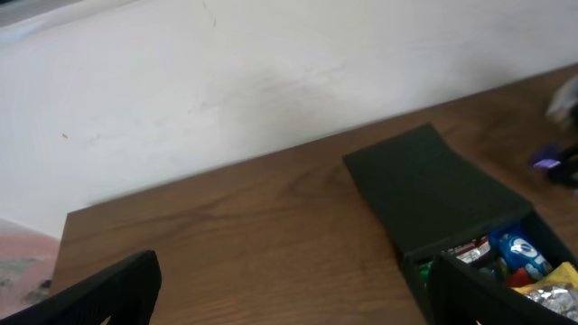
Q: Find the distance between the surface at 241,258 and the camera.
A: 545 millimeters
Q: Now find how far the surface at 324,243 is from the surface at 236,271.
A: 170 millimeters
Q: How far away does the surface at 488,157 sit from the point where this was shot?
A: 553 millimeters
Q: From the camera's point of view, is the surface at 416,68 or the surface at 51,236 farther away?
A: the surface at 51,236
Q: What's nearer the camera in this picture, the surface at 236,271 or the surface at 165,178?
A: the surface at 236,271
